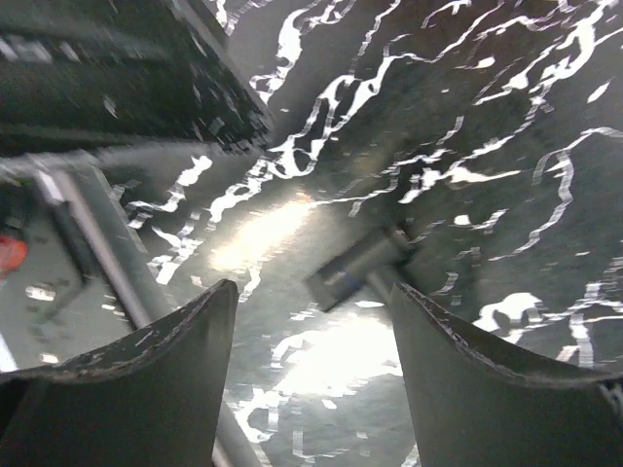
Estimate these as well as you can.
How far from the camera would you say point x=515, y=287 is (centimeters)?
21.3
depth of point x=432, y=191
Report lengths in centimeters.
22.5
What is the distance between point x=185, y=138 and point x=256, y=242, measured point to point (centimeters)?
16.8
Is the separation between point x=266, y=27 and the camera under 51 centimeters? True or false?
True
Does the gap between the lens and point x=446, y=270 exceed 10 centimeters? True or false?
True
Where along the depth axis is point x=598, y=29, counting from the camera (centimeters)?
19.9
